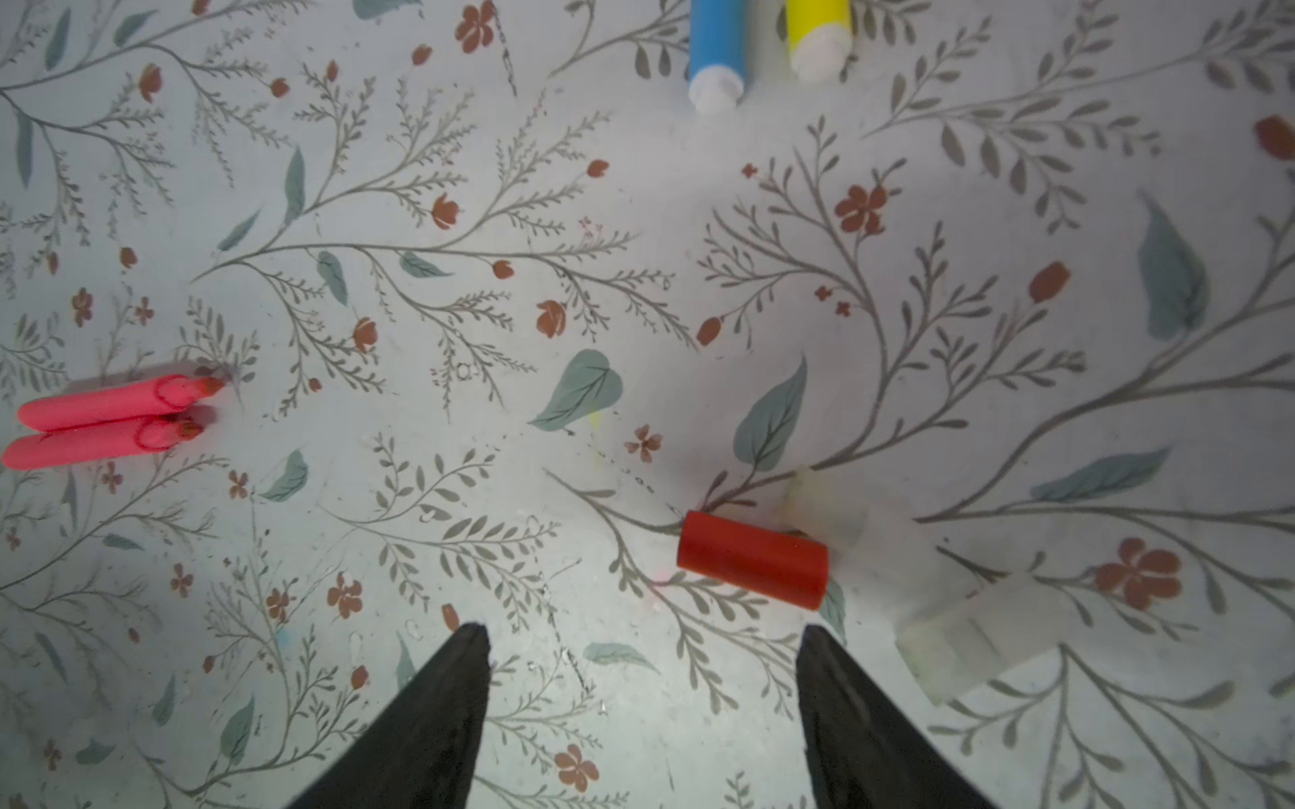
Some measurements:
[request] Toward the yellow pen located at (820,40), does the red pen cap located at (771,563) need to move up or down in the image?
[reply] up
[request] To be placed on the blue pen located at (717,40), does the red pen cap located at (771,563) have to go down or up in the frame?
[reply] up
